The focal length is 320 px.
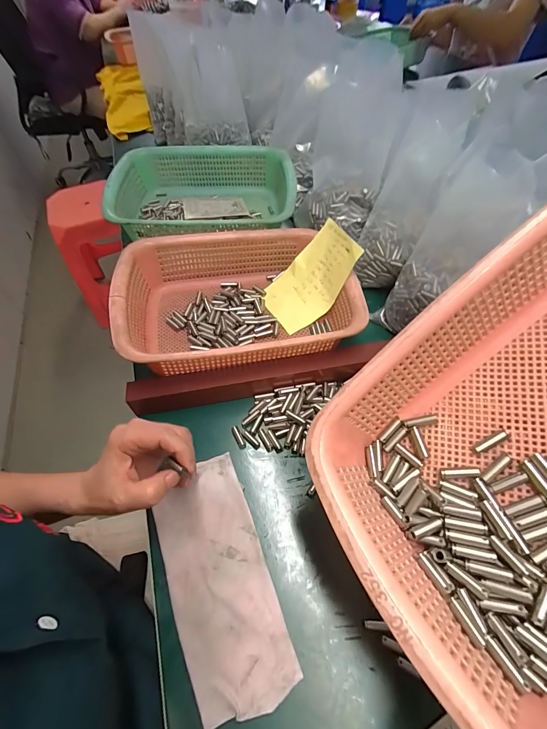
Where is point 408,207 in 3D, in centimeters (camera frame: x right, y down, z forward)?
(19.1, -22.3, 45.9)

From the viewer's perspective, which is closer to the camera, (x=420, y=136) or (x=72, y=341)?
(x=420, y=136)

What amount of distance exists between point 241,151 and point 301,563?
63.1 cm

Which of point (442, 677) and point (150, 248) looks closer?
point (442, 677)

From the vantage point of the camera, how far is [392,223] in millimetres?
470

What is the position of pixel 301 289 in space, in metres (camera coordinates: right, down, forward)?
(0.041, -0.111, 0.478)

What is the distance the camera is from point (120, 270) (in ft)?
1.31

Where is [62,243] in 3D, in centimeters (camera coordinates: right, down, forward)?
(-77.9, -44.6, 119.5)

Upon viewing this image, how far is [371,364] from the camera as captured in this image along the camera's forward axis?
22.9 cm

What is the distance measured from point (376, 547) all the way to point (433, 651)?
0.05m

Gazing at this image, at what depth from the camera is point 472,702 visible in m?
0.15

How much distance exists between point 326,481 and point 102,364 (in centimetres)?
138.3

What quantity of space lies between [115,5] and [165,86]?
101.5cm

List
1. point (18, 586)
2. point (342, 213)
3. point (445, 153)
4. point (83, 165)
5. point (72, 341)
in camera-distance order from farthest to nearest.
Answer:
point (83, 165) → point (72, 341) → point (342, 213) → point (445, 153) → point (18, 586)

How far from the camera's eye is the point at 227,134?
1.903 ft

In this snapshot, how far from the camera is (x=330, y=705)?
244 mm

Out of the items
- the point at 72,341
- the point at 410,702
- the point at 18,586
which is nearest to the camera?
the point at 18,586

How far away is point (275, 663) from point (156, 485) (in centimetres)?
17.1

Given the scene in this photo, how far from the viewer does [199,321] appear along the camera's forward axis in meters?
0.45

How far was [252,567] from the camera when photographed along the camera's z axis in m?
0.29

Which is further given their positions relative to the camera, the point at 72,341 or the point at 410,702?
the point at 72,341

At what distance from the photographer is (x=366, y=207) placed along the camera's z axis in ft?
1.68

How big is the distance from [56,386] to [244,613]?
1.44 meters
